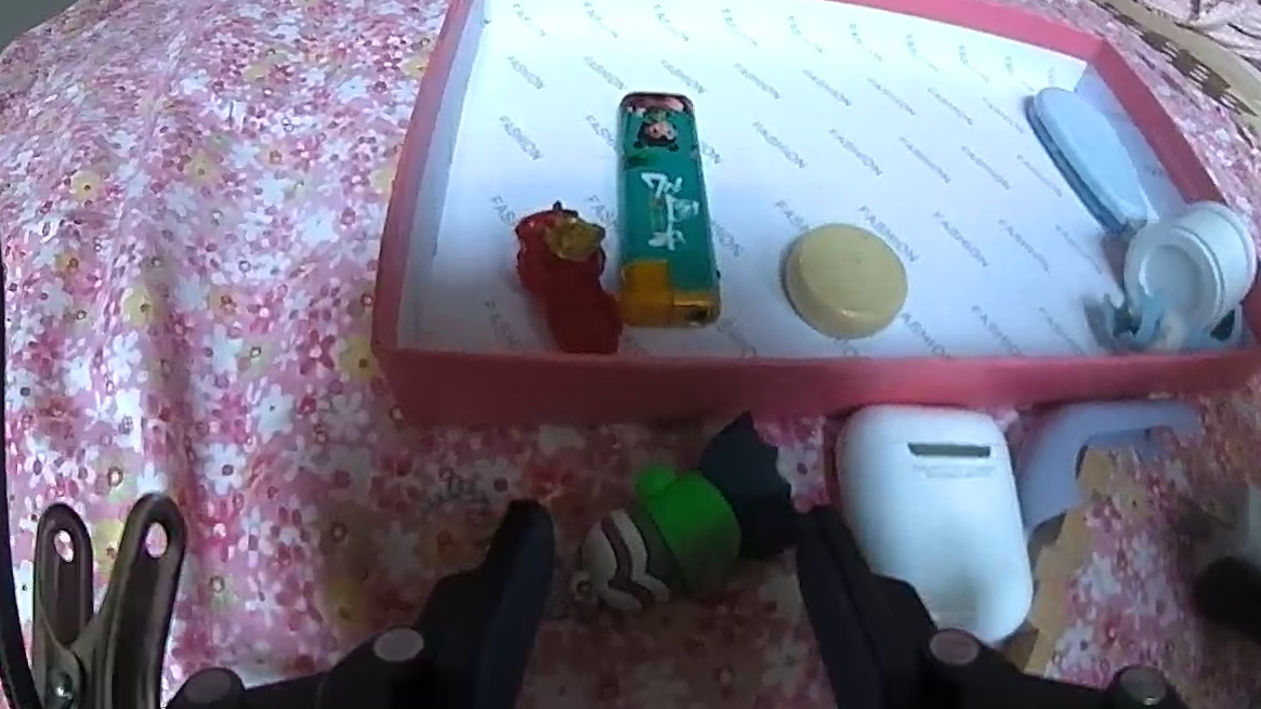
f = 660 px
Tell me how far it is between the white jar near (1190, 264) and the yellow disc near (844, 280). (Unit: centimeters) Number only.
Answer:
12
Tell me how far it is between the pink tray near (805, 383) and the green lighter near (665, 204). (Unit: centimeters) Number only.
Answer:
6
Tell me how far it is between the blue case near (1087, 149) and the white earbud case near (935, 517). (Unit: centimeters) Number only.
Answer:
18
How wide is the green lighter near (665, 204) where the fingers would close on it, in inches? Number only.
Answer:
1
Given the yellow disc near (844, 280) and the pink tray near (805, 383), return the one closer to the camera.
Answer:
pink tray
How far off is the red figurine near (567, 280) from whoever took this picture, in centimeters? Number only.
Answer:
15
